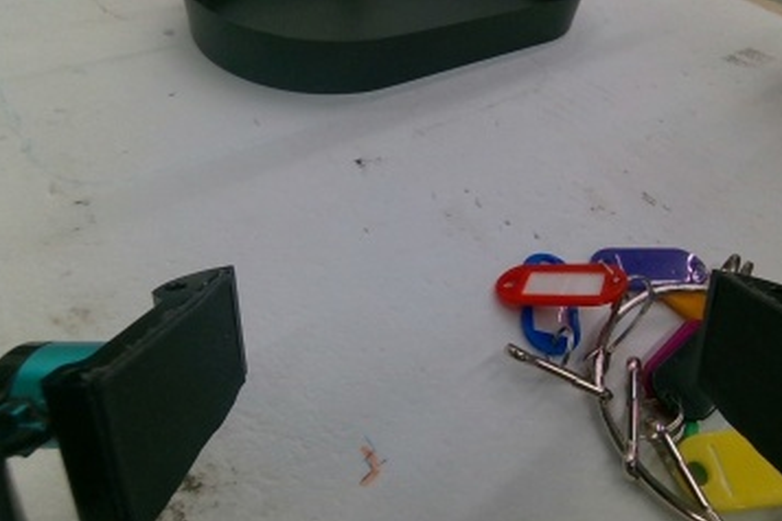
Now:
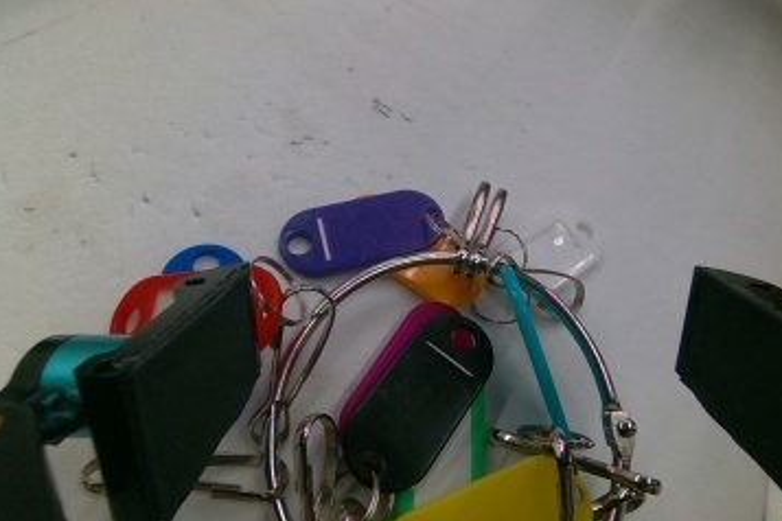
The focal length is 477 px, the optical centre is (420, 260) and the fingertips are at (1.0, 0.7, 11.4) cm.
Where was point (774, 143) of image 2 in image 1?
out of view
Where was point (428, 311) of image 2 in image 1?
[695, 325]
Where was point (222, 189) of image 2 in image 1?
[551, 226]
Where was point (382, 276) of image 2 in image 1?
[658, 297]
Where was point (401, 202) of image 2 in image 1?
[673, 255]
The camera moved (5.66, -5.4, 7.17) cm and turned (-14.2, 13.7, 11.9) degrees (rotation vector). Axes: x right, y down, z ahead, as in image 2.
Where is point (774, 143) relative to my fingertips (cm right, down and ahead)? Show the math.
Same point in image 1: out of view, so can't triangulate
Depth by eye ≈ 21.6 cm
Right of the camera ≈ 16.2 cm
Down from the camera ≈ -5.4 cm
Offset = (right, down, depth) − fingertips = (16.2, -5.4, 21.6) − (1.0, 0.7, 11.4) = (15.2, -6.1, 10.2) cm
If I closed now, would that point be between the fingertips? no
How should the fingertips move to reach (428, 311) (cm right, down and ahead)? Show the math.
Same point in image 1: (695, 325)
Lens distortion: small
Corrected for the turn = (695, 325) rotated by (14.2, -13.7, -11.9) degrees = (556, 164)
Disparity in y = 164 − 311 = -147 px
Pixels from centre = 164 − 260 = -96 px
Depth = (focal length × move down − pixels from centre × move ahead) ÷ disparity = (477 × (-5.4) − (-96) × 7.17) ÷ (-147) = (-2575.8 − (-688.32)) ÷ (-147) = -1887.48 ÷ (-147) = 12.8 cm
Right of the camera = (x − centre x) × depth ÷ focal length = (428 − 420) × 12.8 ÷ 477 = 0.2 cm
Down from the camera = (y − centre y) × depth ÷ focal length = (311 − 260) × 12.8 ÷ 477 = 1.4 cm
Offset = (right, down, depth) − fingertips = (0.2, 1.4, 12.8) − (1.0, 0.7, 11.4) = (-0.8, 0.7, 1.4) cm
If I closed now, would that point be between the fingertips? maybe
